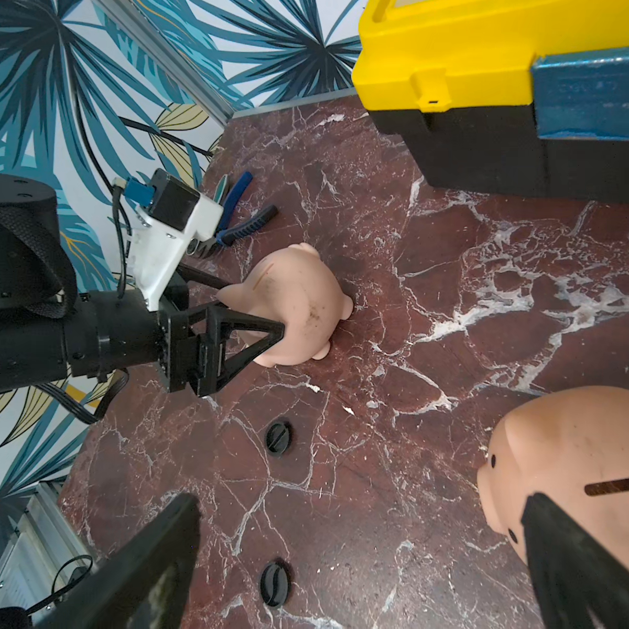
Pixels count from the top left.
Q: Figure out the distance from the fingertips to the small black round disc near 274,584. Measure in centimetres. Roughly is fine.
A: 33 centimeters
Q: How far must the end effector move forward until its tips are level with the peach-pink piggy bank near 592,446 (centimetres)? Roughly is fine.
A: 7 centimeters
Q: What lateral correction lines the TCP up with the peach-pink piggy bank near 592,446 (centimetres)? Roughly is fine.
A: right by 12 centimeters
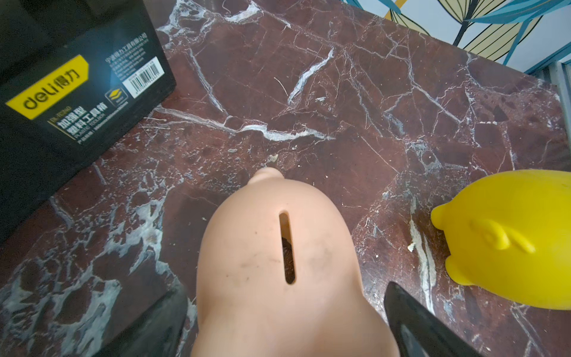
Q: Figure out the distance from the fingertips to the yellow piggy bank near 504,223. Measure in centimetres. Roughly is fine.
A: 16 centimeters
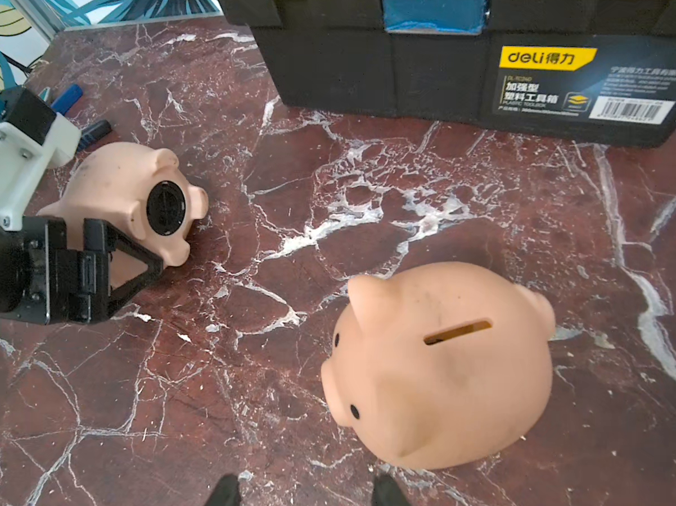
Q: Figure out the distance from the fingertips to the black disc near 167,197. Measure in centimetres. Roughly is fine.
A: 28 centimeters
